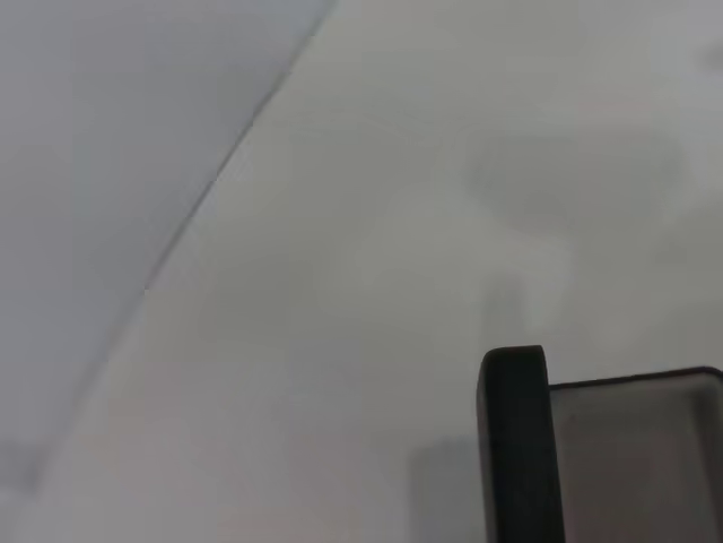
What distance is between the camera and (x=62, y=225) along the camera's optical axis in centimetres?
37.6

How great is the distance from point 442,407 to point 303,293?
10.7 centimetres

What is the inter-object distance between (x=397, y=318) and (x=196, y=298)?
12.8cm

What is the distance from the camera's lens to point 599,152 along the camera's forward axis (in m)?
0.39

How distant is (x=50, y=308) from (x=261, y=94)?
18.8 cm

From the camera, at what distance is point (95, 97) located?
0.36 meters

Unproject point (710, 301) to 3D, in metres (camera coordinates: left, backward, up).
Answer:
(-0.170, -0.333, -0.013)

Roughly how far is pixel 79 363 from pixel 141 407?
4.9 cm

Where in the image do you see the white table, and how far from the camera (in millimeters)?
(373,260), 397 millimeters

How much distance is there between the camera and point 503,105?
1.376 ft

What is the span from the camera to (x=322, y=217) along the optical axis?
42.0 centimetres

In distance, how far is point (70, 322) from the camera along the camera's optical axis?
0.40m

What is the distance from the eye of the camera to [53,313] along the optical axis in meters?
0.39

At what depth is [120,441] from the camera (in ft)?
1.30

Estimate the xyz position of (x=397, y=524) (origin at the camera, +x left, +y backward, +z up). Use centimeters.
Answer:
(-2.1, -33.5, -12.1)

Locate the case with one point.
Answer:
[639,453]
